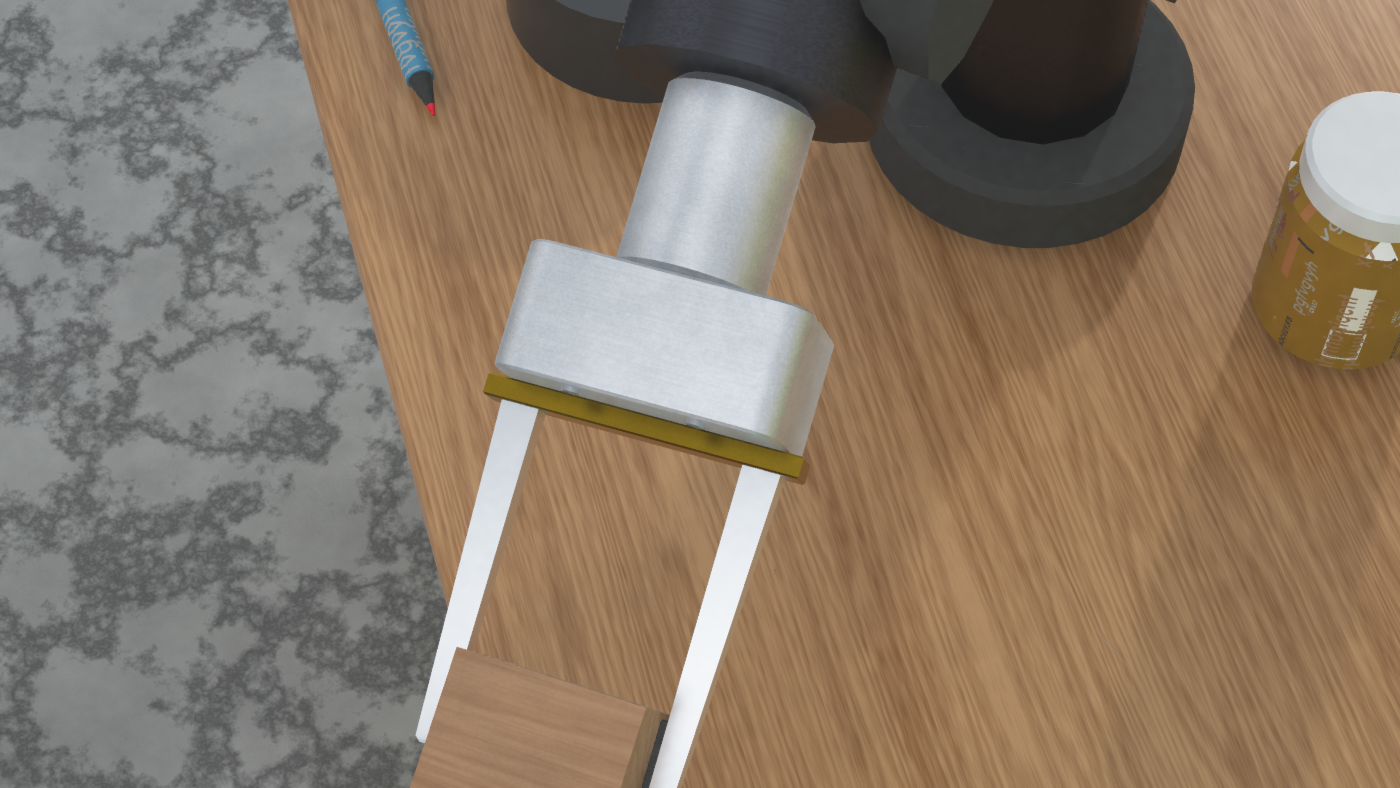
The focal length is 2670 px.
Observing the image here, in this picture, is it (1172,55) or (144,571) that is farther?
(144,571)

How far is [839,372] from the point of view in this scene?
99.8cm

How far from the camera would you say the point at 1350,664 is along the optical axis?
0.935 m

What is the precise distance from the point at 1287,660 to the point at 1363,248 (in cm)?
14.7

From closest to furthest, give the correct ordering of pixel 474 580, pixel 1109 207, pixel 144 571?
pixel 474 580
pixel 1109 207
pixel 144 571

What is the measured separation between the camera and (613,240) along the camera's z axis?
1029 millimetres

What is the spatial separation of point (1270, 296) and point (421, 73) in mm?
342

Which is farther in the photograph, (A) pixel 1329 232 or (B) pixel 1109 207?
(B) pixel 1109 207

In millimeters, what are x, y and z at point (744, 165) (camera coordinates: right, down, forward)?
(12, -59, 692)

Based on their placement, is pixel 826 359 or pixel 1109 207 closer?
pixel 826 359

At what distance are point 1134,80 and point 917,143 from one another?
9.1 centimetres

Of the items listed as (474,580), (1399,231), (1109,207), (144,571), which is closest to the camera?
(474,580)

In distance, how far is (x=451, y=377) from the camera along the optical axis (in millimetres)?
994

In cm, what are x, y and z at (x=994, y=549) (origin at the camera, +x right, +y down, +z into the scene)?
(10.6, 5.6, 95.8)

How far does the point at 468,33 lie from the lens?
42.70 inches

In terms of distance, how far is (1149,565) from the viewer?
0.955 meters

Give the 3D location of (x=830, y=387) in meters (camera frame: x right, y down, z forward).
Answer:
(0.049, -0.002, 0.994)

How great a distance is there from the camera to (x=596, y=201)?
3.410 ft

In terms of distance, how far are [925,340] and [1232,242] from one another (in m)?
0.130

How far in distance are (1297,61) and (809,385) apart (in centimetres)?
46.0

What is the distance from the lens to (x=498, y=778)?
0.668m

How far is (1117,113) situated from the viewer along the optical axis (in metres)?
1.022

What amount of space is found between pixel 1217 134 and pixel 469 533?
0.468m
